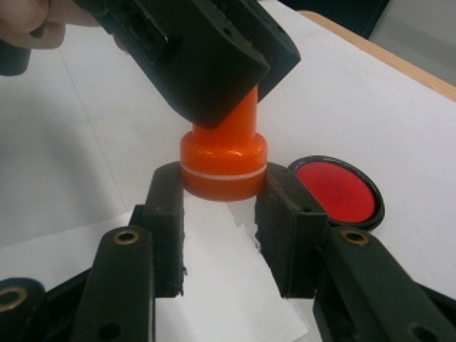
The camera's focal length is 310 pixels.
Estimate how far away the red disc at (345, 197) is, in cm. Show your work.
Real size ≈ 5.3 cm
Edge pixels: (316, 161), (364, 219)
Apparent size = √((364 - 316)² + (219 - 161)²) = 75 px
Depth = focal length × real size / apparent size = 310 × 5.3 / 75 = 21.9 cm
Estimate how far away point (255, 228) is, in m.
0.20
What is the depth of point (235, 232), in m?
0.19
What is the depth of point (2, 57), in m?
0.15
